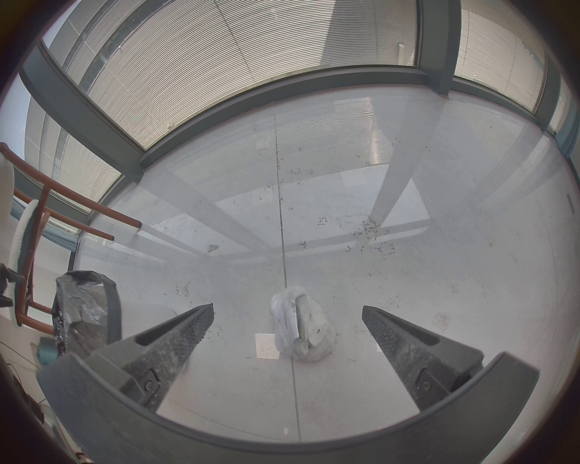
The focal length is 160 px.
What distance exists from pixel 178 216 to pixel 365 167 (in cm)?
49.4

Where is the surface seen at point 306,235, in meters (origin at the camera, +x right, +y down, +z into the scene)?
(0.030, 0.004, 0.272)

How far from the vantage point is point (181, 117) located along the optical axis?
1.746 ft

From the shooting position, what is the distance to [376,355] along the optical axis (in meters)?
0.176

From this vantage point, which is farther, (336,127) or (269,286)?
(336,127)

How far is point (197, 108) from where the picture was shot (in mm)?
513

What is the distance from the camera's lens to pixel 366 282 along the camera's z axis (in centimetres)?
21.9

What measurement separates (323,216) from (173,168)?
62.5 centimetres

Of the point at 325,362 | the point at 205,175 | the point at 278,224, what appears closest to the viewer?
the point at 325,362

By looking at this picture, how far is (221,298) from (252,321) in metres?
0.077

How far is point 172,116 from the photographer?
512 millimetres

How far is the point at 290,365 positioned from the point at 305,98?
2.352 ft

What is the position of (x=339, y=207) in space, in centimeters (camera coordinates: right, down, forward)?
(9.0, -4.6, 27.2)

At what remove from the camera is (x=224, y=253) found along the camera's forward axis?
30.5 centimetres

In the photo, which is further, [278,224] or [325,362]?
[278,224]

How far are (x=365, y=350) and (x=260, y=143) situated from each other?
1.683 ft

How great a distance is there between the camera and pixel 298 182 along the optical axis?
31.5cm

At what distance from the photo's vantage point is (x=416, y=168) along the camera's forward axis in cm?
25.4

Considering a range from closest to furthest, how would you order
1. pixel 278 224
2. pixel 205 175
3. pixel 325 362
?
pixel 325 362 < pixel 278 224 < pixel 205 175

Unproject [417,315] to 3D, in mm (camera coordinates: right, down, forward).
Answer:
(195, 125, 178)

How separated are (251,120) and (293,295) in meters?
0.565

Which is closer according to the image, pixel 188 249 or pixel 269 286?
pixel 269 286

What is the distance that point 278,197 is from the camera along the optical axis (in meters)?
0.316
